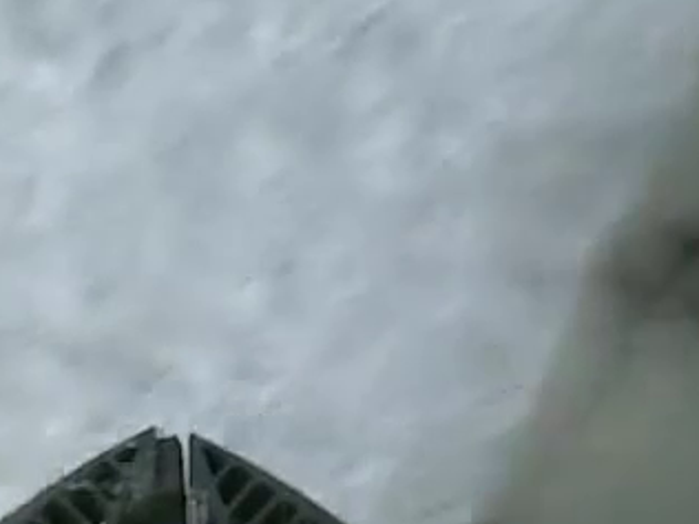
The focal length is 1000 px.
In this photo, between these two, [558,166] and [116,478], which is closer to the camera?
[116,478]

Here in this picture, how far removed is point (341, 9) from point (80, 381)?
0.360 feet

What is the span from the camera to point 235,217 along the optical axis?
0.242 m

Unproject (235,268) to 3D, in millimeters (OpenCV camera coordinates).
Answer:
(-28, 2, 245)

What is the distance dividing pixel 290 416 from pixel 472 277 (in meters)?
0.058

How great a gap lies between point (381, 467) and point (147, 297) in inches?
3.04

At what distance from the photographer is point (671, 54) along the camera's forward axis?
247 mm

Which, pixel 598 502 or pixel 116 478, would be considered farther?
pixel 598 502

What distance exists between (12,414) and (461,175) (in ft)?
0.416

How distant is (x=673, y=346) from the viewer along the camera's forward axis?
263 millimetres

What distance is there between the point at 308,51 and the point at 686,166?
9.6 cm

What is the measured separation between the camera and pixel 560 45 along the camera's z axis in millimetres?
243

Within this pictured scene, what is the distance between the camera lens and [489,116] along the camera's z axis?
244mm

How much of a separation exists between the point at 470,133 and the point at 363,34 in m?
0.035

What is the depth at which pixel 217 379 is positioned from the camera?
25.2 centimetres

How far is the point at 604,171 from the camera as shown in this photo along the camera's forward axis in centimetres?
25.2

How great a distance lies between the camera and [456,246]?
0.252 meters

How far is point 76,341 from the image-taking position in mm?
244

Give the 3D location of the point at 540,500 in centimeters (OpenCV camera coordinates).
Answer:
(5.1, 6.4, 27.3)

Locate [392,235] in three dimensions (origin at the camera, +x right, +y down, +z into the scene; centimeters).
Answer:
(1.0, -0.6, 24.9)
